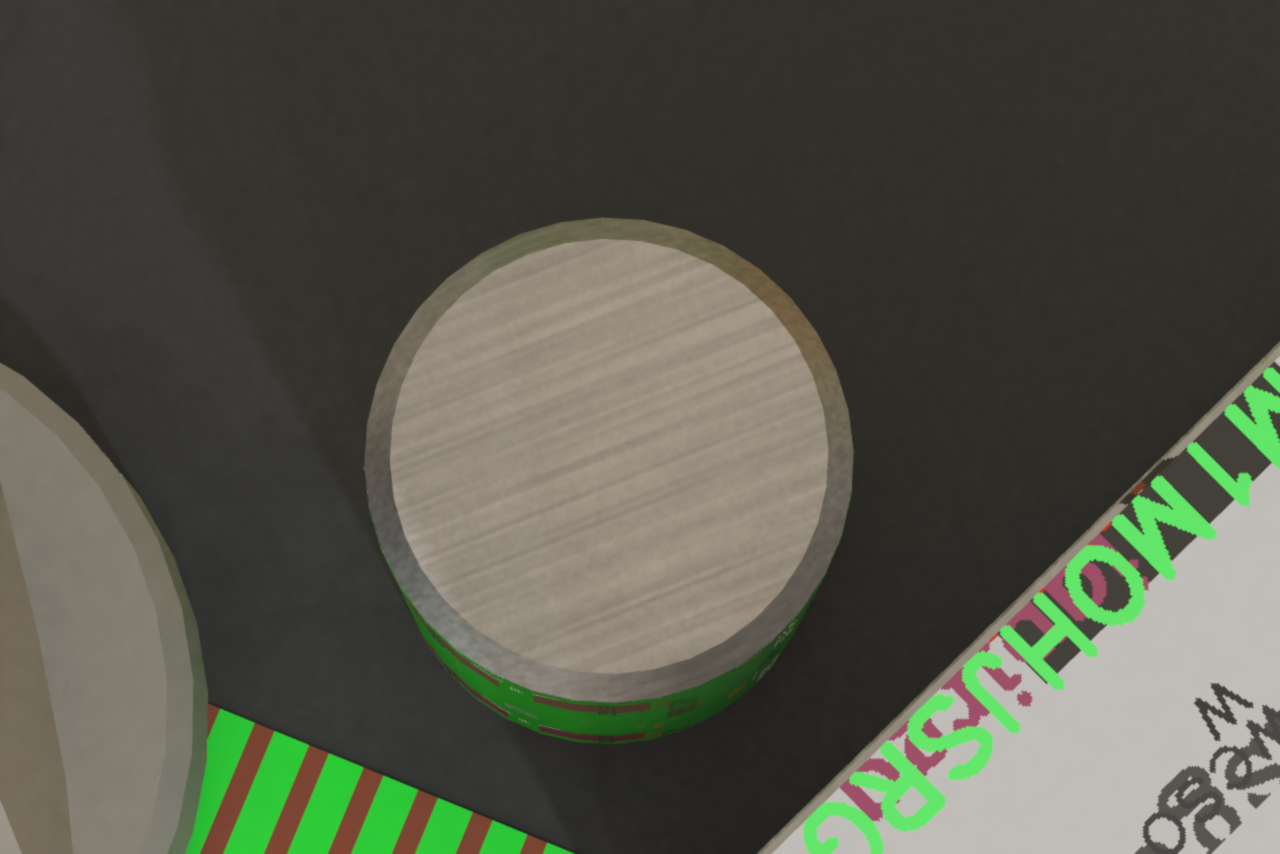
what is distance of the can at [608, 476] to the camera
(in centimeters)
63.7

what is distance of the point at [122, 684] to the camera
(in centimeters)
70.6

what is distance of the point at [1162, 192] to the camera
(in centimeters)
75.6

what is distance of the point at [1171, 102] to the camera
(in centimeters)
75.8

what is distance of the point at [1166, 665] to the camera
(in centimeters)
45.3

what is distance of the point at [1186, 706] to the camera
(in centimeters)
45.3

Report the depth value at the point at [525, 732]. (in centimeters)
74.2

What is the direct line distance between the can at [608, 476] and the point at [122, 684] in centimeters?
11.3

